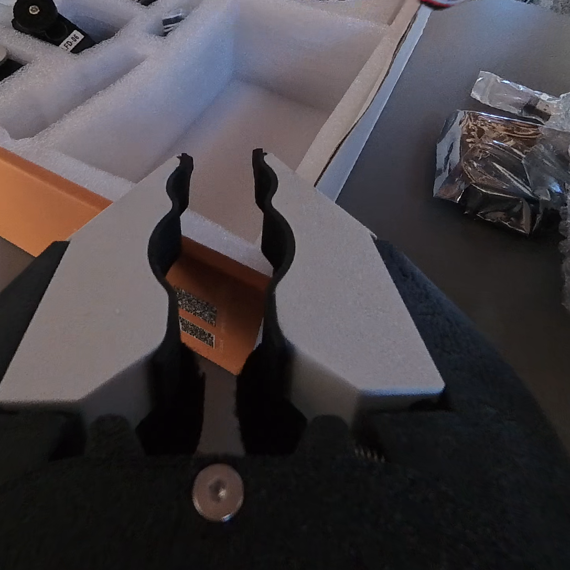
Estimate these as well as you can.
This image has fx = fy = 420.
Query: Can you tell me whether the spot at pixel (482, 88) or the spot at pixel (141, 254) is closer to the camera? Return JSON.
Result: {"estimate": "spot at pixel (141, 254)"}
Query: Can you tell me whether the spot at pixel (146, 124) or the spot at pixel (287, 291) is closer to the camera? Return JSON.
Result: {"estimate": "spot at pixel (287, 291)"}
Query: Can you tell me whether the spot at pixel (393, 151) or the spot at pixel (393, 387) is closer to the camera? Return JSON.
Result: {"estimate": "spot at pixel (393, 387)"}
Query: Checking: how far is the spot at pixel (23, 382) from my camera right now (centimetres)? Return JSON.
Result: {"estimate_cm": 6.5}
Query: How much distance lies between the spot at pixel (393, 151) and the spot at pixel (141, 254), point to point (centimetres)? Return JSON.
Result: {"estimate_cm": 22.8}
